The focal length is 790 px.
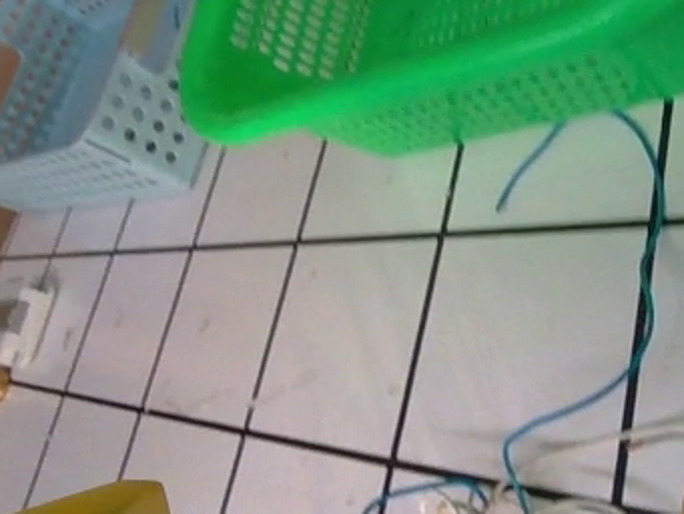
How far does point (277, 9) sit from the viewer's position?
0.393m

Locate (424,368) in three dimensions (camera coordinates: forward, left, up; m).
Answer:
(0.332, -0.035, -0.046)

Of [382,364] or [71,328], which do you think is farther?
[71,328]

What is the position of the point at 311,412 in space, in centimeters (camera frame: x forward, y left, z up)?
(37.1, 1.3, -7.1)

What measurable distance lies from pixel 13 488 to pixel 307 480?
284mm

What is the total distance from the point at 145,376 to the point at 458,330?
0.756 ft

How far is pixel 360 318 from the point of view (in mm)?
370

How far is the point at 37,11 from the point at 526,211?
57.4cm

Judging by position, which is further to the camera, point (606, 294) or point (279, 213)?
point (279, 213)

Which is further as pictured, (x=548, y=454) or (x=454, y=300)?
(x=454, y=300)

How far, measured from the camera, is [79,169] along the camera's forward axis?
1.700ft

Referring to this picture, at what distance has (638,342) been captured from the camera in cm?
26.7

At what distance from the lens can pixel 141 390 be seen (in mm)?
479

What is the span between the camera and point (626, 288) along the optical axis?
0.277 m

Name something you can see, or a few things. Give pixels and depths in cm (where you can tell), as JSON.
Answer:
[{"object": "green basket", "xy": [426, 77], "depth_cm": 24.6}, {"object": "blue cable", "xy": [658, 205]}, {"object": "pale blue basket", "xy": [67, 77], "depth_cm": 74.6}]

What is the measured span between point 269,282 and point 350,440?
0.113 m

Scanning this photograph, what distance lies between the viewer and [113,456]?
475mm

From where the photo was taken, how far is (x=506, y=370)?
11.91 inches
